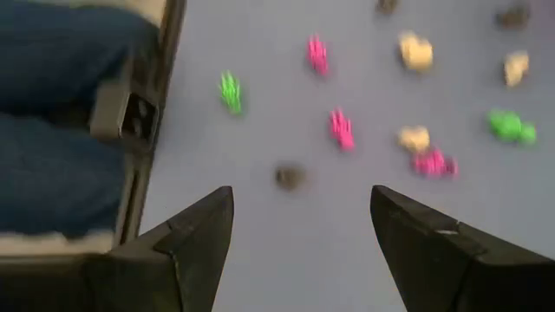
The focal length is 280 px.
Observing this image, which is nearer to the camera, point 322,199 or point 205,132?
point 322,199

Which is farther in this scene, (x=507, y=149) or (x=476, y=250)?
(x=507, y=149)

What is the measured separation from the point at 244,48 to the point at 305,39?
0.199 ft

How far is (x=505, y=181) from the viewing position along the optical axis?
23.4 centimetres

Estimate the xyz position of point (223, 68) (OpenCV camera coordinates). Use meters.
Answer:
(-0.051, -0.084, 0.275)

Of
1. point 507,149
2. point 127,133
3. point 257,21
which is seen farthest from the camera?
point 257,21

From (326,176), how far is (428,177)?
0.086 m

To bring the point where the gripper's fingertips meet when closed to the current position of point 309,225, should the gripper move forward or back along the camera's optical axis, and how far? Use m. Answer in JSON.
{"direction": "forward", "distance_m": 0.129}

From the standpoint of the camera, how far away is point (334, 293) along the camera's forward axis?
226 millimetres

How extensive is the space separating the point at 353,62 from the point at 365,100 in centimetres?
3.9

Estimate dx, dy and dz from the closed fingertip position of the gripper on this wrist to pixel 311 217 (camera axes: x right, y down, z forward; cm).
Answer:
(2.0, 3.5, 13.0)

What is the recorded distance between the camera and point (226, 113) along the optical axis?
0.868 feet

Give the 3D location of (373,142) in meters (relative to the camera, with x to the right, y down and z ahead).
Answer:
(0.085, -0.010, 0.249)

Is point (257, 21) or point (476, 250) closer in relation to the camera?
point (476, 250)

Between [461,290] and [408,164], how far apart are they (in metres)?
0.194

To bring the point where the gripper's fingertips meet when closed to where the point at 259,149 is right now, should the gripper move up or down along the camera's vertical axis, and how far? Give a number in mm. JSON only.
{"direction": "up", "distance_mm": 23}

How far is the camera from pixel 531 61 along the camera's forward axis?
253 millimetres

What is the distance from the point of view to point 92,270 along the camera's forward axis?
36 millimetres

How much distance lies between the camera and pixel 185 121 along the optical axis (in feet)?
0.874

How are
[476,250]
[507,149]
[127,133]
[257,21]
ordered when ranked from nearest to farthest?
[476,250] → [127,133] → [507,149] → [257,21]

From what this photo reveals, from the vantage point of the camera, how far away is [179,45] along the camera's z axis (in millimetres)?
284

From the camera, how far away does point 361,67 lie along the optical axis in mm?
264

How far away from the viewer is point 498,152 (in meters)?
0.239

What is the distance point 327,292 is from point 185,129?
0.188 metres

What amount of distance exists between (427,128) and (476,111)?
0.047 meters

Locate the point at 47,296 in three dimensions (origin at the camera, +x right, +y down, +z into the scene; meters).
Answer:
(-0.030, 0.019, 0.037)

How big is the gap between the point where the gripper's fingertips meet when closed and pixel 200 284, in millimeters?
49
